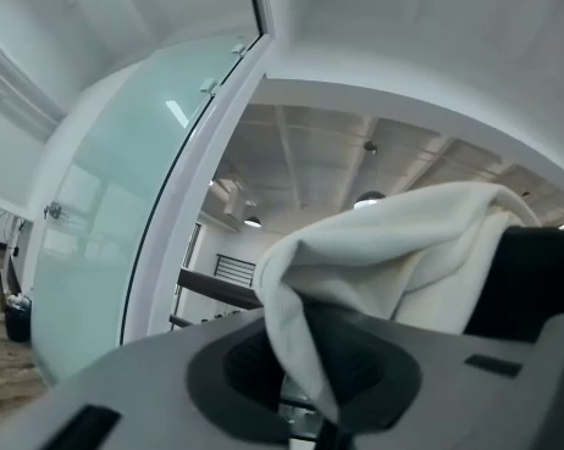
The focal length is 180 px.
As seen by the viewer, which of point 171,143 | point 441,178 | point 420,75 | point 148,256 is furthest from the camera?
point 441,178

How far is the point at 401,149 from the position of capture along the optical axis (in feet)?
9.51

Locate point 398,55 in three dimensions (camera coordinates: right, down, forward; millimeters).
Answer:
(864, -1309, 911)

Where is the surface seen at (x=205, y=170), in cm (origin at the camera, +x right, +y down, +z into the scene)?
(-30.1, -21.1, 68.2)

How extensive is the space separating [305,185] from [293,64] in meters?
4.04

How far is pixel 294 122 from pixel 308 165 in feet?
4.11

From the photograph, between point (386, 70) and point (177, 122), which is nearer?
point (177, 122)

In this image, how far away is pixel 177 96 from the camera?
0.59m

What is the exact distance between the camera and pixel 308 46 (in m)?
1.03

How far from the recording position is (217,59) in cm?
69.3

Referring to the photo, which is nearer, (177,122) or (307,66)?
(177,122)

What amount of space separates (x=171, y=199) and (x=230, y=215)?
3.29 m

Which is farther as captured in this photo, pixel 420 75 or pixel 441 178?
pixel 441 178

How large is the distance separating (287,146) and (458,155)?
340.6 cm

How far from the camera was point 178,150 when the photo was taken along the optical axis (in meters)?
0.60

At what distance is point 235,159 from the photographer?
425.9 cm

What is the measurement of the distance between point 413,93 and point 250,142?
328.0 cm

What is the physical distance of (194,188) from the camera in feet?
2.14

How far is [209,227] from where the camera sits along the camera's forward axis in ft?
19.36

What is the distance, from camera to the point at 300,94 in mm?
977

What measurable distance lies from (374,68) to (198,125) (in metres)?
1.14

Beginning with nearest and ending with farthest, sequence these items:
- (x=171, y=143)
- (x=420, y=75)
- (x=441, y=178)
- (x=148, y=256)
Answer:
(x=148, y=256) < (x=171, y=143) < (x=420, y=75) < (x=441, y=178)

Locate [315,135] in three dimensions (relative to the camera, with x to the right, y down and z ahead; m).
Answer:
(0.601, -1.658, 3.141)
